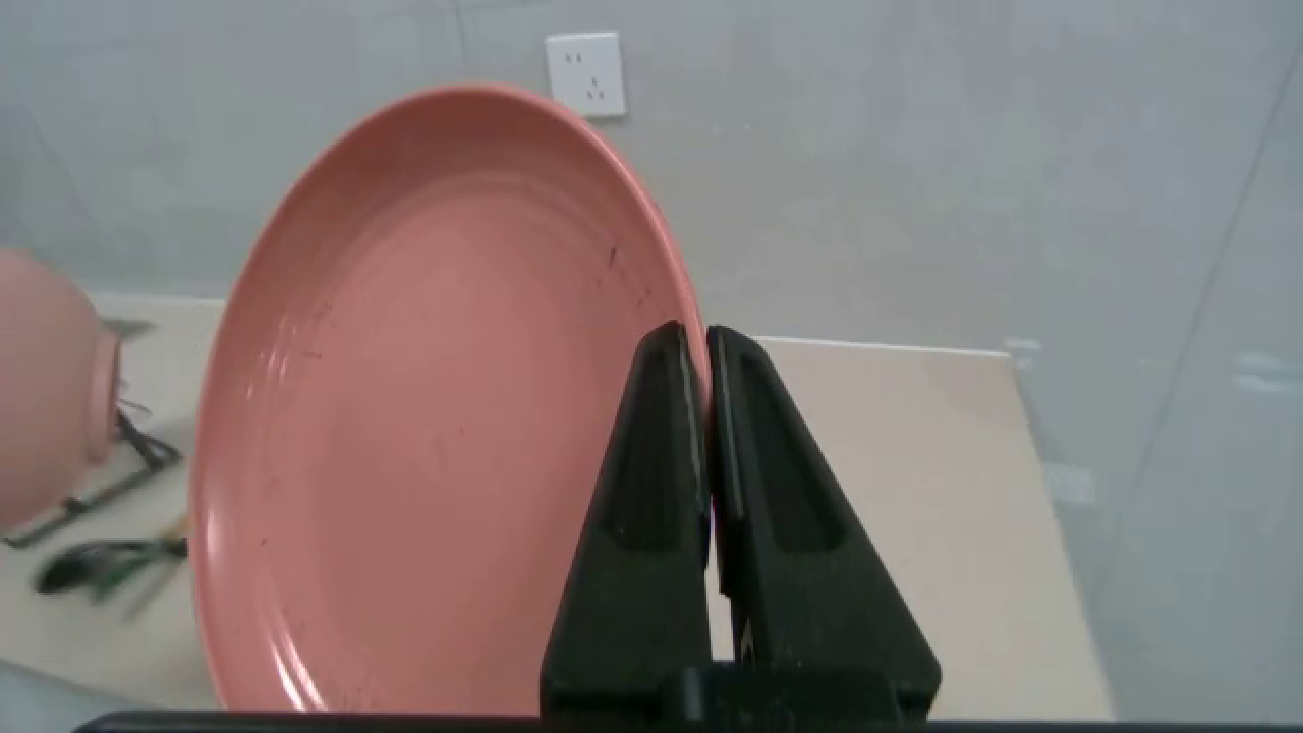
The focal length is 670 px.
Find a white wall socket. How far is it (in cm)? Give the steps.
Position in the image: (585, 70)
Edges: (550, 79), (621, 72)
Apparent size = sqrt((621 - 550)**2 + (79 - 72)**2) = 71 px
Physical size ~ 8.1 cm
Distance = focal length * physical size / apparent size = 670 * 8.1 / 71 = 76.4 cm
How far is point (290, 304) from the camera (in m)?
0.191
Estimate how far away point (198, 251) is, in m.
1.017
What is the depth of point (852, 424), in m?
0.712
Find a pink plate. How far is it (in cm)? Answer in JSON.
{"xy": [459, 284], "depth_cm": 17.2}
